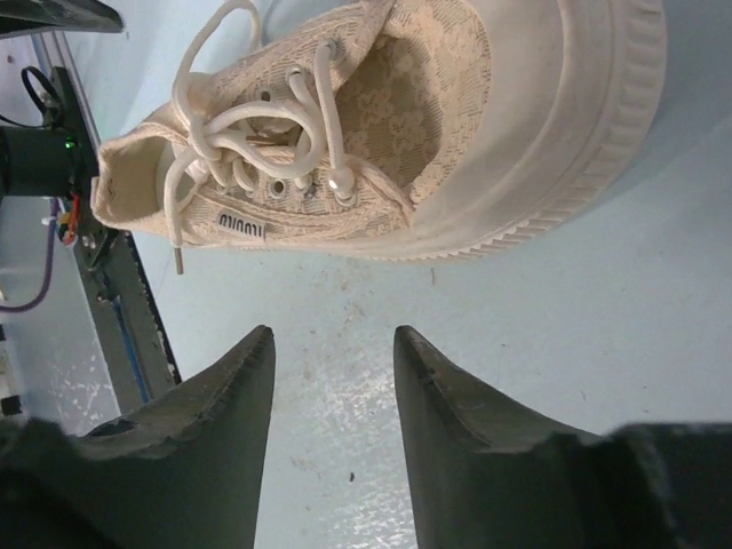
(1) Distance from the end of the fingers to the shoe at (420, 130), please. Tell me briefly.
Solution: Estimated at 7.8 cm.
